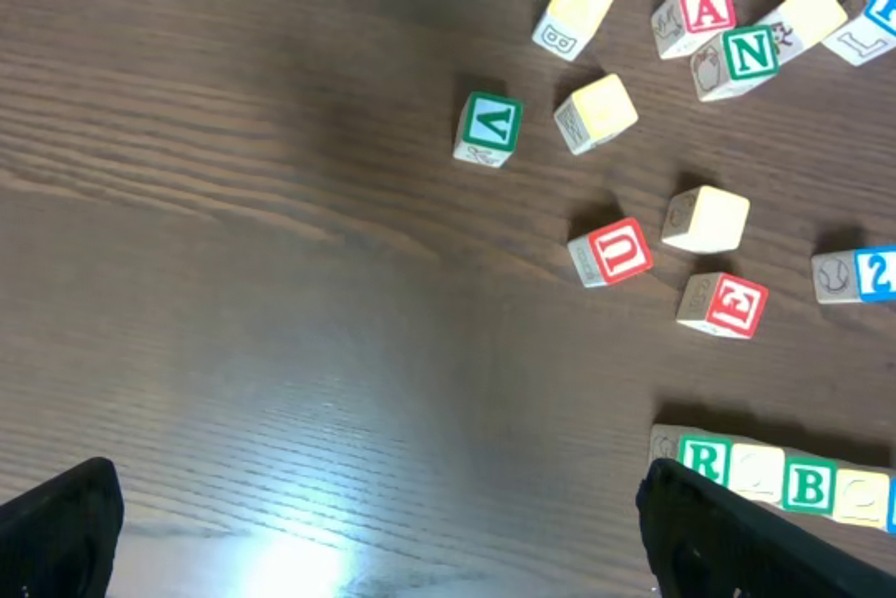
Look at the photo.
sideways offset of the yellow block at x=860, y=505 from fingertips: right: 27.0 cm
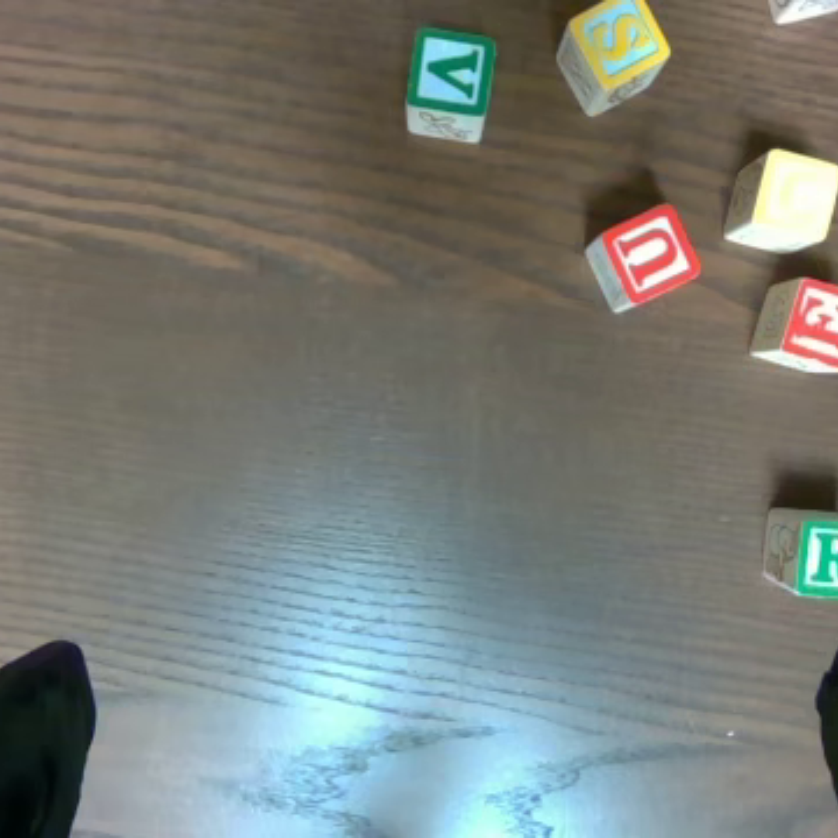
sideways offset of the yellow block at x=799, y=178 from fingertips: right: 13.2 cm
